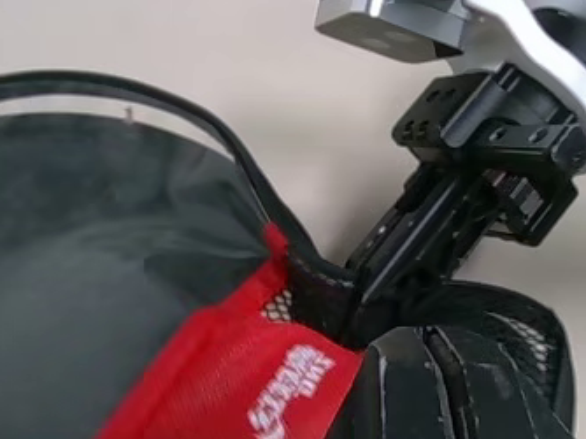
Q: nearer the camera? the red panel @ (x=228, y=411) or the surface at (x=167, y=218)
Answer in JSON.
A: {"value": "red panel @ (x=228, y=411)"}
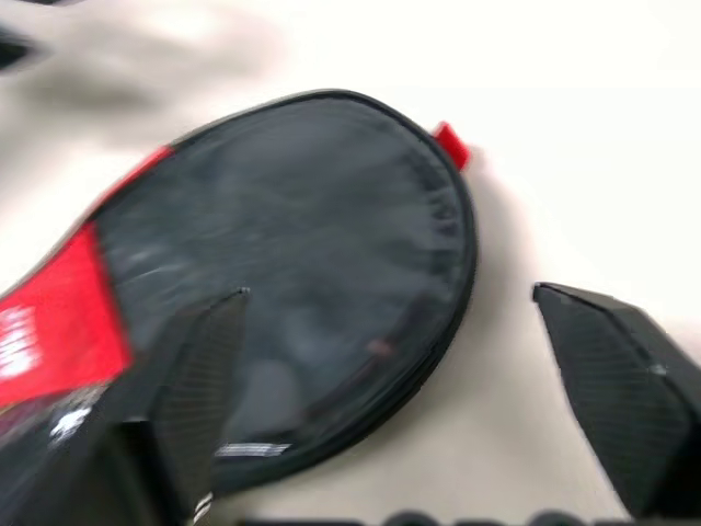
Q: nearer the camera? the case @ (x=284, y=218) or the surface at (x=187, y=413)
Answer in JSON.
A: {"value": "surface at (x=187, y=413)"}
